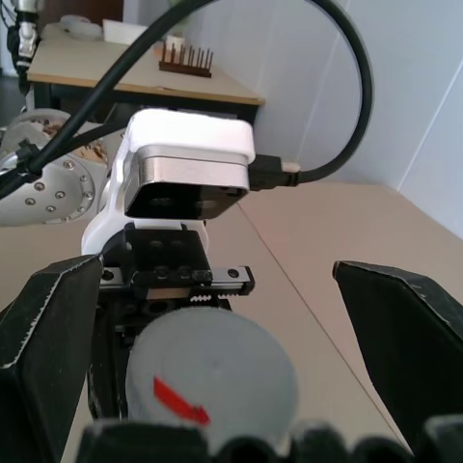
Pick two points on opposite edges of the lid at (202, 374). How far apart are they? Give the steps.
Actual size ≈ 4.9 cm
Edges: (133, 346), (294, 413)
Size in pixels = √((294 - 133)² + (413 - 346)²) = 174 px
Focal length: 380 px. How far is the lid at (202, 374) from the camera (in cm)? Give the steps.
Depth = focal length · actual size / size in pixels = 380 · 4.9 / 174 = 10.7 cm
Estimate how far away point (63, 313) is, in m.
0.073
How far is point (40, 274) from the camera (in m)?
0.076
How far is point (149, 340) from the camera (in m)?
0.115
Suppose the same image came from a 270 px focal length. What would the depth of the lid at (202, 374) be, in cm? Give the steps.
Depth = focal length · actual size / size in pixels = 270 · 4.9 / 174 = 7.6 cm
